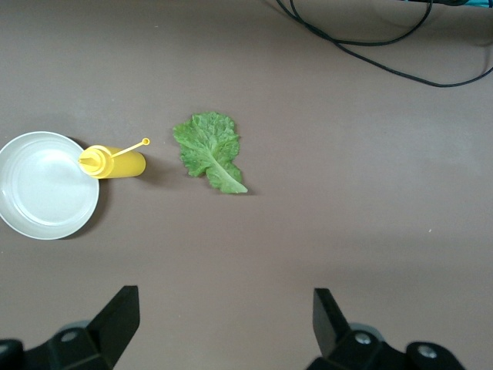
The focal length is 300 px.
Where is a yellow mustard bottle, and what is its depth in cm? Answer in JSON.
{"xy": [115, 162], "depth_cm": 43.2}
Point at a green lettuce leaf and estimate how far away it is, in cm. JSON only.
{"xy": [210, 151], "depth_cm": 53.8}
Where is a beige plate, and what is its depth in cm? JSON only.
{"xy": [47, 185], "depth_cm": 55.6}
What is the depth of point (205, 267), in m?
0.571
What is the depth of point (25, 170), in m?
0.552
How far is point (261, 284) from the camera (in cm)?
57.2
